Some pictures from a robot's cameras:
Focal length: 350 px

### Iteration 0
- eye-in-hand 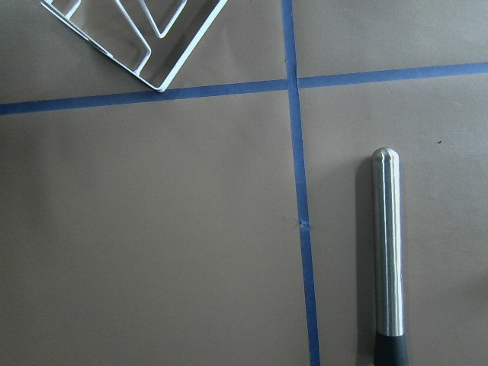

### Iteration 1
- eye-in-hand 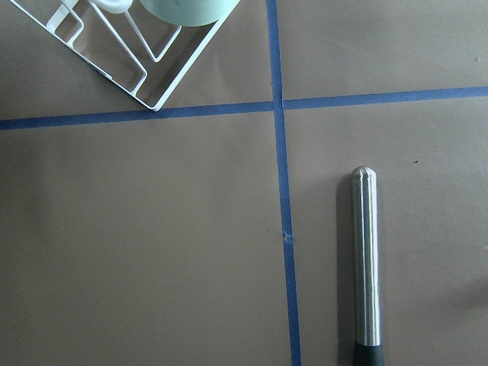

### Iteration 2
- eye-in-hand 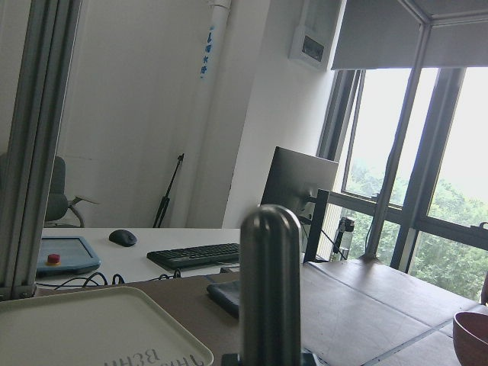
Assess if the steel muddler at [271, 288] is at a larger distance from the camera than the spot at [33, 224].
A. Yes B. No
B.
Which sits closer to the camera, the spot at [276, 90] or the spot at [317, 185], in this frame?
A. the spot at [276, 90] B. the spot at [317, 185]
B.
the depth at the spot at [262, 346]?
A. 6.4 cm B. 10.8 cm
B.
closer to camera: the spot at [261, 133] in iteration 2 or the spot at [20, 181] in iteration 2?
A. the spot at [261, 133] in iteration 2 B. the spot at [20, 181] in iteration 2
B.
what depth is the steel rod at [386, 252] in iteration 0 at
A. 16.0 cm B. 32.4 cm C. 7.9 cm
B.
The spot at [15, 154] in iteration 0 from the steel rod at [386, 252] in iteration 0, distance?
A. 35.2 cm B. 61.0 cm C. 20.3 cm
A.
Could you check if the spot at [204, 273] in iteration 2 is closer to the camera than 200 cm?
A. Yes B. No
A.
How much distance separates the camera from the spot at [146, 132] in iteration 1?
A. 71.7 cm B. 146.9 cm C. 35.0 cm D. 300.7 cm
C.
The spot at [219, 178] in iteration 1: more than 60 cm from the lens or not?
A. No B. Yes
A.
